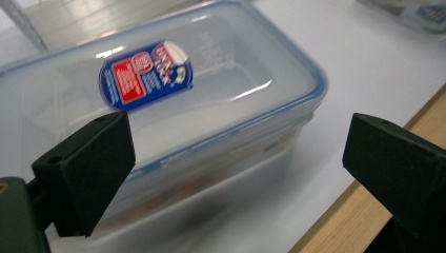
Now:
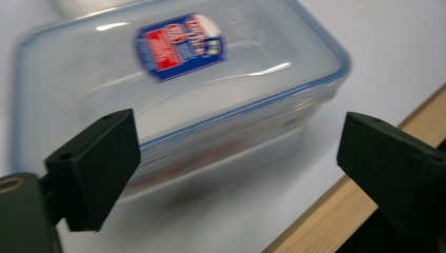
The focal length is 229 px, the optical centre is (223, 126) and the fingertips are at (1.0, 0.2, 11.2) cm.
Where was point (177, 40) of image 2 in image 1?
[143, 70]
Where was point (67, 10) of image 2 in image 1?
[48, 44]
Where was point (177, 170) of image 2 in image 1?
[150, 207]
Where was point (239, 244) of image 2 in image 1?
out of view
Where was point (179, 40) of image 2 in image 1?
[145, 70]
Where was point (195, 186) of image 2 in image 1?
[173, 221]
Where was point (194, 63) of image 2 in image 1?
[159, 93]
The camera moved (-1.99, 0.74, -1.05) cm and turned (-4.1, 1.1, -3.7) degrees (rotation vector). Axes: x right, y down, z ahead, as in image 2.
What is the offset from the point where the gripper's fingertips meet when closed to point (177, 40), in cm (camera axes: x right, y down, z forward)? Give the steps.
Match in image 1: (143, 70)
Lens distortion: small
Without the rotation = (143, 70) rotated by (4.1, -1.1, 3.7) degrees = (141, 46)
Disparity in x = 141 - 177 = -36 px
Pixels from centre = 141 - 223 = -82 px
Depth = (focal length * move right - pixels from centre * move ahead) / disparity = (229 * (-1.99) - (-82) * (-1.05)) / (-36) = (-455.71 - 86.1) / (-36) = -541.81 / (-36) = 15.1 cm
Right of the camera = (x - centre x) * depth / focal length = (177 - 223) * 15.1 / 229 = -3.0 cm
Down from the camera = (y - centre y) * depth / focal length = (40 - 126) * 15.1 / 229 = -5.7 cm
Offset = (right, down, depth) - fingertips = (-3.0, -5.7, 15.1) - (1.0, 0.2, 11.2) = (-4.0, -5.9, 3.9) cm
Between the fingers? no
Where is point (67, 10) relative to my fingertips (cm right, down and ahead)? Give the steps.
Match in image 1: (48, 44)
Lens distortion: small
Without the rotation = (48, 44) rotated by (4.1, -1.1, 3.7) degrees = (42, 12)
Disparity in x = 42 - 67 = -25 px
Pixels from centre = 42 - 223 = -181 px
Depth = (focal length * move right - pixels from centre * move ahead) / disparity = (229 * (-1.99) - (-181) * (-1.05)) / (-25) = (-455.71 - 190.05) / (-25) = -645.76 / (-25) = 25.8 cm
Right of the camera ≈ -17.7 cm
Down from the camera ≈ -13.3 cm
Offset = (right, down, depth) - fingertips = (-17.7, -13.3, 25.8) - (1.0, 0.2, 11.2) = (-18.7, -13.5, 14.6) cm
Between the fingers? no
